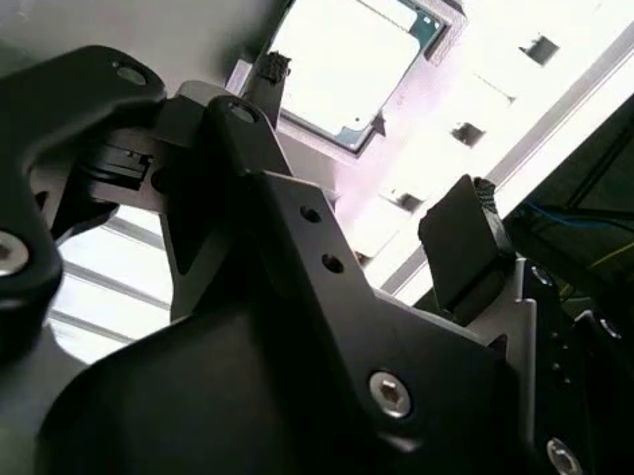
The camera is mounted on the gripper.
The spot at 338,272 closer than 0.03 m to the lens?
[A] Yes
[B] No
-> B
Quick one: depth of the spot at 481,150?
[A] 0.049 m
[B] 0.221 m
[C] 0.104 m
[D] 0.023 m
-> B
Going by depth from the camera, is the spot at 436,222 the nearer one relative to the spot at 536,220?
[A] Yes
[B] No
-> A
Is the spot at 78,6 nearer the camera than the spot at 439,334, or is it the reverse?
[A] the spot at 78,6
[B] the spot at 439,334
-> B
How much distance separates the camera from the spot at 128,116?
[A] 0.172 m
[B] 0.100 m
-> B
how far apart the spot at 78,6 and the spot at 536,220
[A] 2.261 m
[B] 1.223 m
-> B
